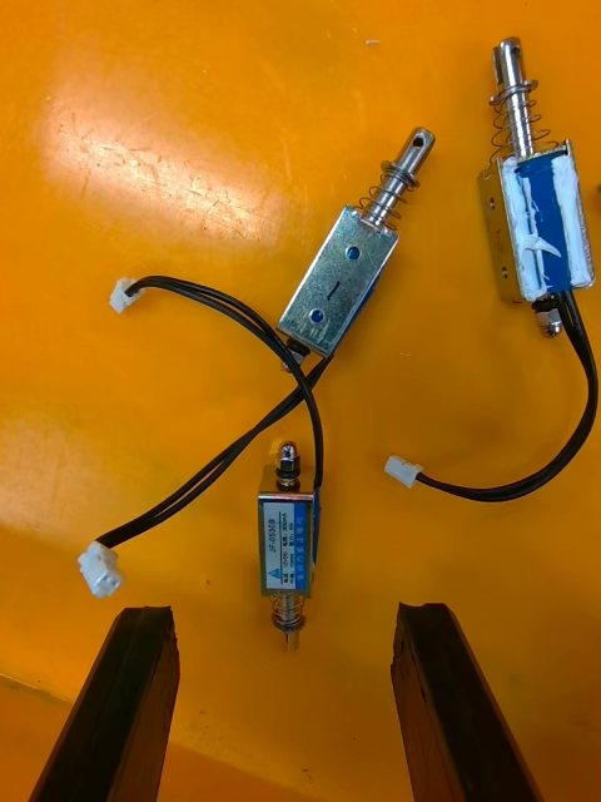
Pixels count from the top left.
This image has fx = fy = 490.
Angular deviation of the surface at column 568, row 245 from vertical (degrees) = 85
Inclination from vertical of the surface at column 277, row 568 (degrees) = 85
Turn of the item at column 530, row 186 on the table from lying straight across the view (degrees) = 80
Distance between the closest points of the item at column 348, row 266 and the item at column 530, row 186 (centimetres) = 1.2
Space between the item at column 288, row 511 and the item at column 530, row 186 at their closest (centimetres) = 6.0
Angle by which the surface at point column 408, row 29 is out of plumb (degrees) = 90
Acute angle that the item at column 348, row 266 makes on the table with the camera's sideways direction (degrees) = 59
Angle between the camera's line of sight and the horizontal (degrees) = 75
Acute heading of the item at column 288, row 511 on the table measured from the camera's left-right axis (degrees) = 90
